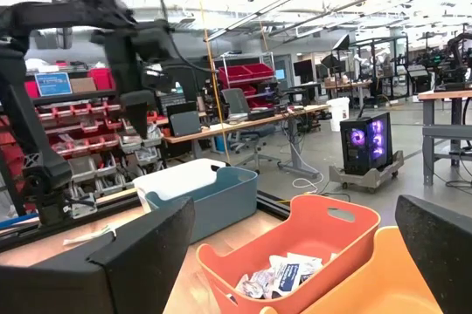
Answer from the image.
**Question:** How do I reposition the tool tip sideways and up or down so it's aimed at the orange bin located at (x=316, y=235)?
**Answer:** Move the gripper 2.6 inches to the right and 8.3 inches down.

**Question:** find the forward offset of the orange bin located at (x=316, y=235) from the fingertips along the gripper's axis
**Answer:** 10.8 inches or so.

